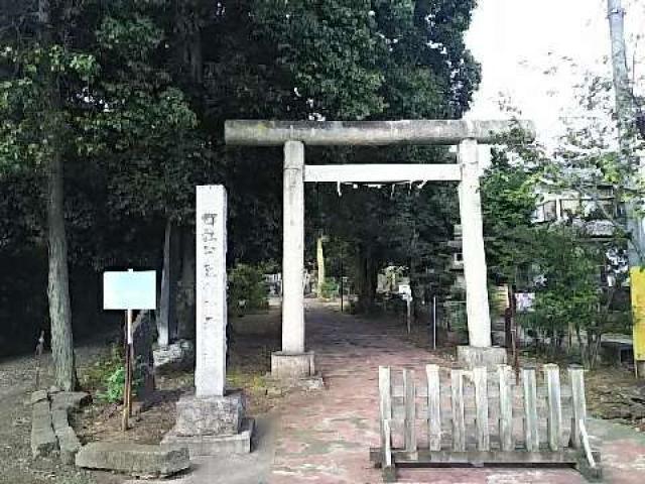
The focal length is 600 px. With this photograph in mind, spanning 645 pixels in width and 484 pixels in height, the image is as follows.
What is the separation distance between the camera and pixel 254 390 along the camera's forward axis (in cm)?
989

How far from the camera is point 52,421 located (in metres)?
7.42

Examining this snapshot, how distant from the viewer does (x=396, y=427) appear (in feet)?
24.3

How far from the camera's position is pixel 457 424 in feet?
19.3

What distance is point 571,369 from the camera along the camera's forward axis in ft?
19.3

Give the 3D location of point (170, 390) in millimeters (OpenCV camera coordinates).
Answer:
(-2523, 2473, 10039)

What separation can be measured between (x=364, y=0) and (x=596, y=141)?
206 inches

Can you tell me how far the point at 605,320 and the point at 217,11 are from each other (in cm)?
962

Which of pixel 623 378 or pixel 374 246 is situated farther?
pixel 374 246

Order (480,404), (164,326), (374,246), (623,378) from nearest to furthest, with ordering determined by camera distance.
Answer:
(480,404), (623,378), (164,326), (374,246)

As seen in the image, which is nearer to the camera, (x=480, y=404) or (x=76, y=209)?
(x=480, y=404)

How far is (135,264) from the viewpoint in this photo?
14836 millimetres

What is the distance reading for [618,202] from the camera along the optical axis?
8344mm

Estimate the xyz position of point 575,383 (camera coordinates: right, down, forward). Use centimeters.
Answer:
(247, 138, 588)

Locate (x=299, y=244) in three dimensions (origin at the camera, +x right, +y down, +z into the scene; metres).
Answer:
(-0.42, 0.05, 11.05)

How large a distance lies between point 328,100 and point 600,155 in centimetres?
544

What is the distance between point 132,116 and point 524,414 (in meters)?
6.77

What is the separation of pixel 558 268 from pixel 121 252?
31.9ft

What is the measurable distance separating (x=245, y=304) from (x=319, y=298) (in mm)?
13982

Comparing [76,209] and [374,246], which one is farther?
[374,246]

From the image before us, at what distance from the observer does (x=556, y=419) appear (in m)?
5.90

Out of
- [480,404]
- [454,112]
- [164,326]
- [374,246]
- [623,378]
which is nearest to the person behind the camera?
[480,404]

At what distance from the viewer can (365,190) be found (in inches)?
725
